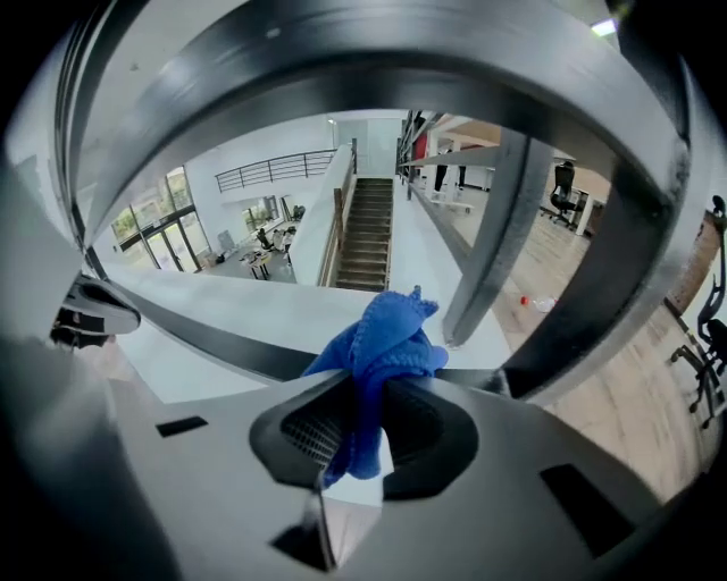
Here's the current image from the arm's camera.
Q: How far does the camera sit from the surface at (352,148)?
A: It's about 452.7 cm away.
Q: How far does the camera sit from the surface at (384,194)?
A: It's about 476.1 cm away.
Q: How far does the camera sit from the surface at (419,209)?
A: It's about 120.3 cm away.
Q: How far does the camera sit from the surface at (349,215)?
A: It's about 465.1 cm away.
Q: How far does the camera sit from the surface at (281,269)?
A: It's about 565.8 cm away.
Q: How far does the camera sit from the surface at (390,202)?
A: It's about 464.3 cm away.
